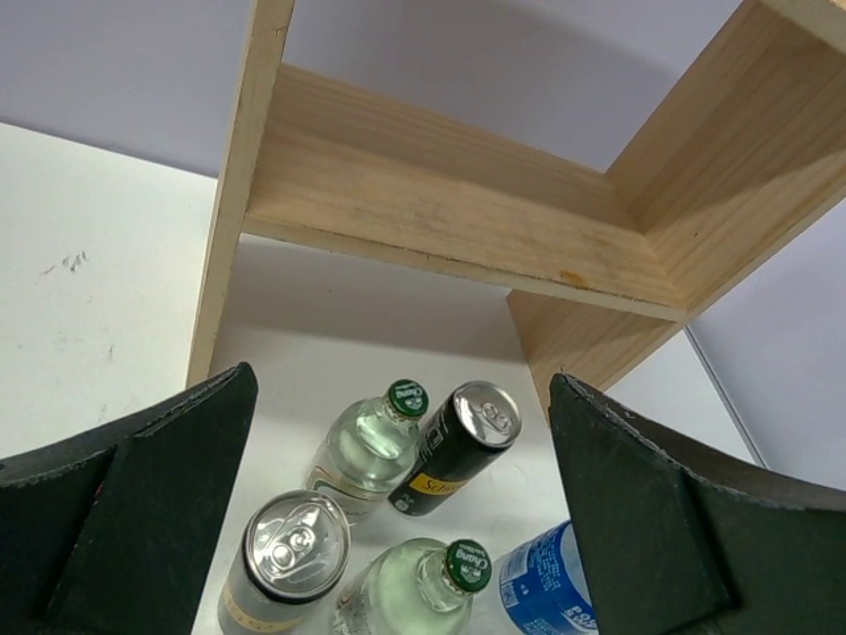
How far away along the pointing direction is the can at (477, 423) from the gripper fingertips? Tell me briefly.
96 mm from the fingertips.
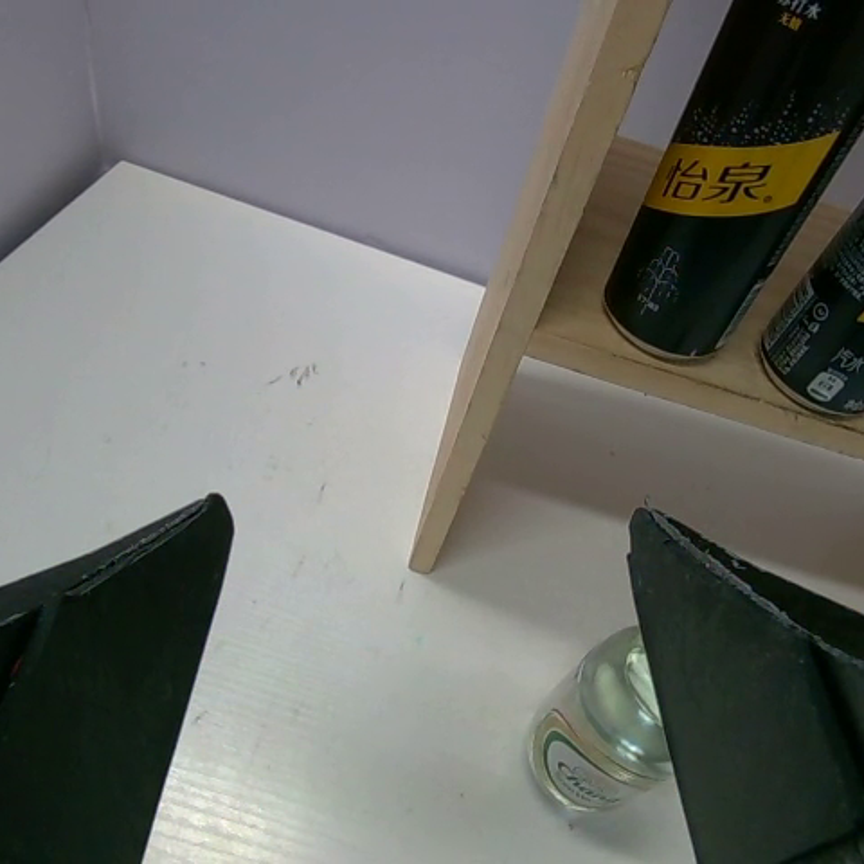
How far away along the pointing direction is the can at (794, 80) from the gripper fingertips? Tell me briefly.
131 mm from the fingertips.
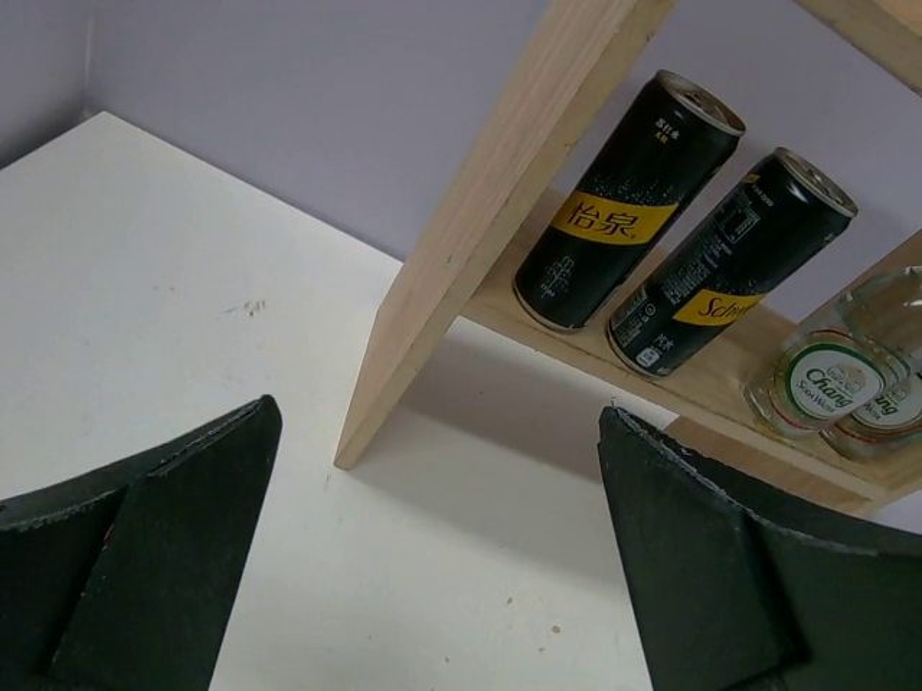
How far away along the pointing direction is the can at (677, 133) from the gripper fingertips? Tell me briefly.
164 mm from the fingertips.
